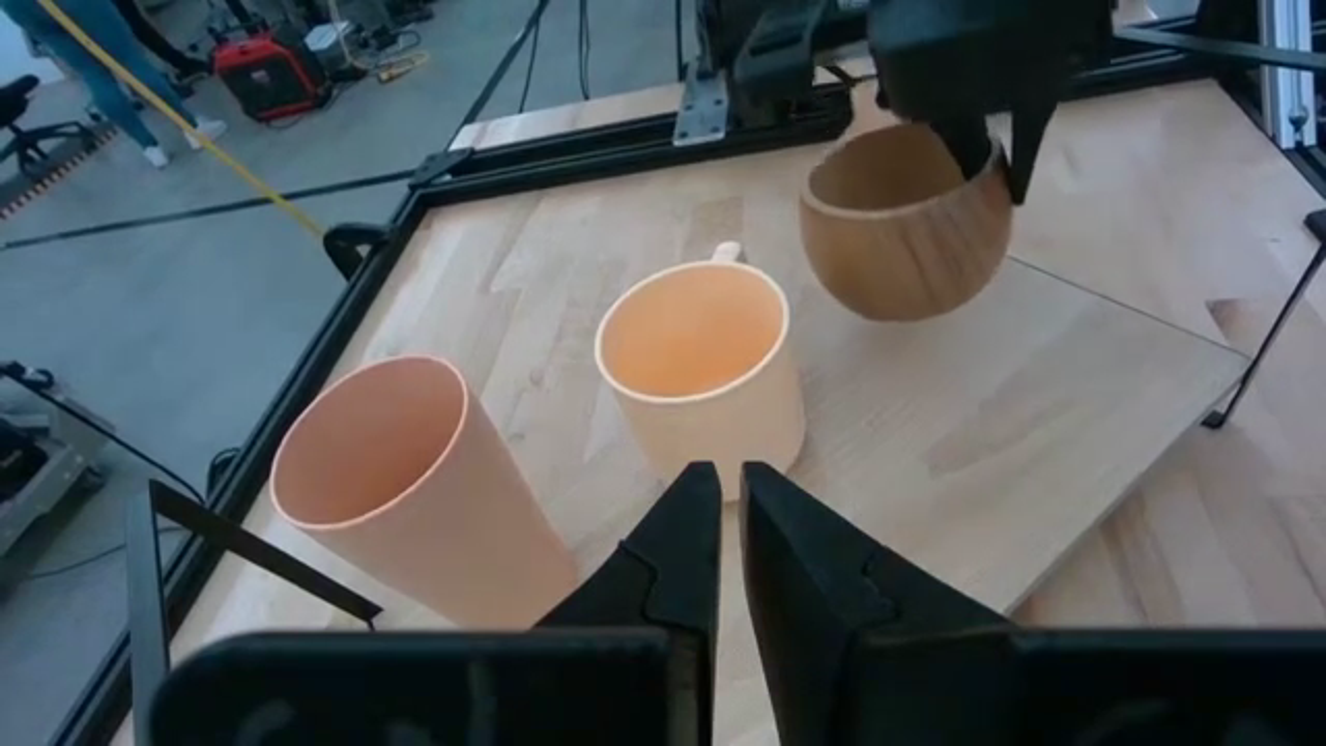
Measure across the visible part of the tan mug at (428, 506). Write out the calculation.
Actual size: about 6.6 cm
Edge pixels: (359, 565), (505, 443)
Apparent size = sqrt((505 - 359)^2 + (565 - 443)^2) = 190 px
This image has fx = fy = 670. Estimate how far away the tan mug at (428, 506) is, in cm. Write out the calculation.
Distance = focal length * actual size / apparent size = 670 * 6.6 / 190 = 23.3 cm
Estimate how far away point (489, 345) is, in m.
0.535
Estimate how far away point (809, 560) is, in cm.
7.1
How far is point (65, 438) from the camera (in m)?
1.961
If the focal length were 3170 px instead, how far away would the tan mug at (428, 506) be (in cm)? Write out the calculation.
Distance = focal length * actual size / apparent size = 3170 * 6.6 / 190 = 110.1 cm
